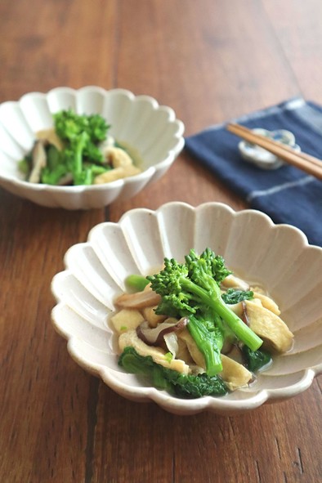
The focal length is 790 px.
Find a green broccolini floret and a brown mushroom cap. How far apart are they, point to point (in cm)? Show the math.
Green broccolini floret: pixel (200, 303), depth ≈ 43.1 cm
Brown mushroom cap: pixel (159, 330), depth ≈ 42.4 cm
Difference across the image ≈ 2.6 cm
Depth difference = 43.1 − 42.4 = 0.7 cm
Distance = √(difference across the image² + depth difference²) = √(2.6² + 0.7²) = 2.7 cm
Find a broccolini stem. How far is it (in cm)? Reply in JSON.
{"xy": [224, 312], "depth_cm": 42.6}
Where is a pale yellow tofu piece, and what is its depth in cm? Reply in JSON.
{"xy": [151, 351], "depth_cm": 41.3}
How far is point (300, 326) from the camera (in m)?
0.448
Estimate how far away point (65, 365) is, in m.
0.448
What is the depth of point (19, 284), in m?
0.510
